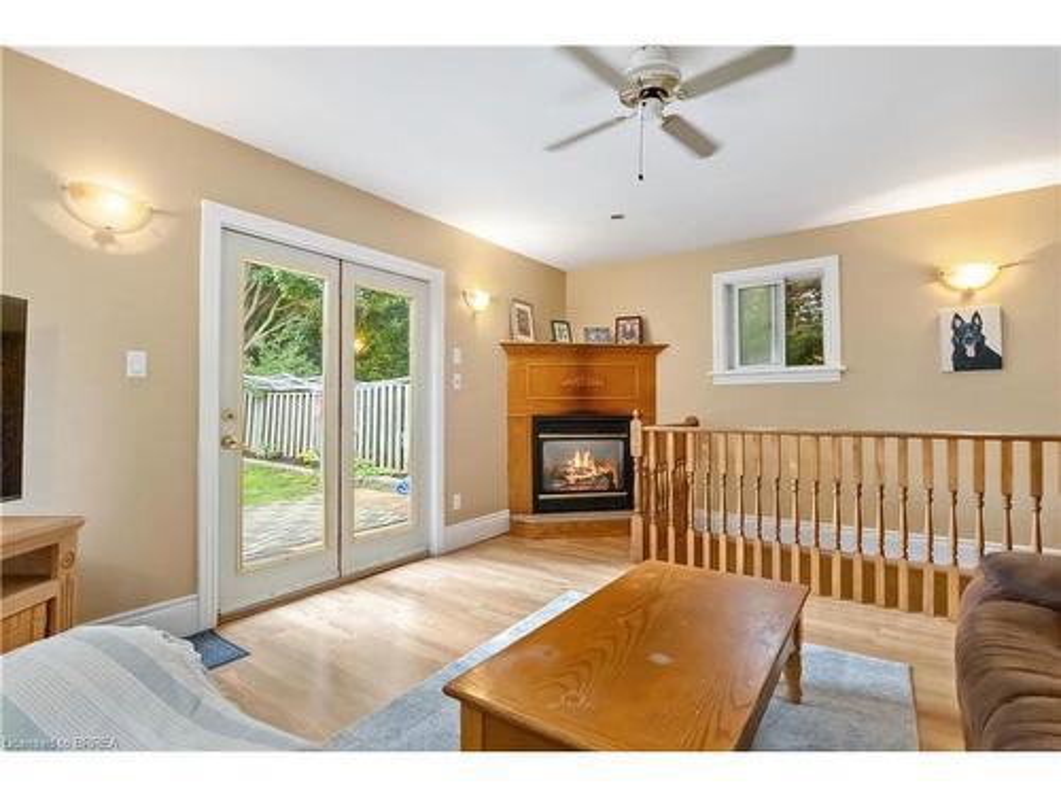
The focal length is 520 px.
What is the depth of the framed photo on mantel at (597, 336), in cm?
498.4
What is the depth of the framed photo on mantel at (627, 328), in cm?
490.8
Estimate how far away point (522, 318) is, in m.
4.67
